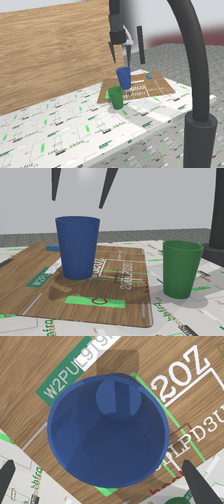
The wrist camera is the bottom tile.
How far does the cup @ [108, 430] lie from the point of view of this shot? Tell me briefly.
I'd estimate 8.7 in.

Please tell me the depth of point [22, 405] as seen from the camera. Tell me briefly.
Depth: 10.2 in.

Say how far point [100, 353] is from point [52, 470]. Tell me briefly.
Roughly 7.2 in.

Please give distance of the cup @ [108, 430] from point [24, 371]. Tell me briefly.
Somewhere around 5.2 in.

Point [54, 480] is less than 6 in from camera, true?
nope

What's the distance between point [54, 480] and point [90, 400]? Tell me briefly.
It's about 6.0 in.

